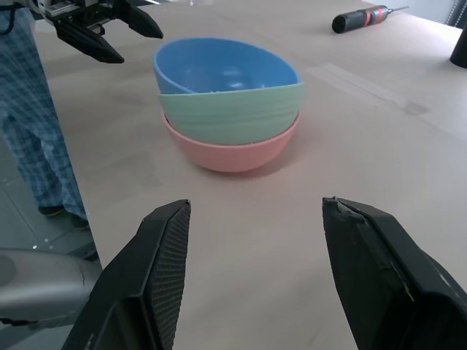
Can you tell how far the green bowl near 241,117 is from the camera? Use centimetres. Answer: The z-distance from the camera to the green bowl near 241,117 is 22.8 cm.
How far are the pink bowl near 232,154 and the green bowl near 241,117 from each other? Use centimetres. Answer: Measured in 3D, the distance from the pink bowl near 232,154 to the green bowl near 241,117 is 3.5 cm.
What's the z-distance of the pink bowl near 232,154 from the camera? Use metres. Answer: From the lens, the pink bowl near 232,154 is about 0.249 m away.
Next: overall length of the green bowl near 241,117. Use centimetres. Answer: The overall length of the green bowl near 241,117 works out to 11.3 cm.
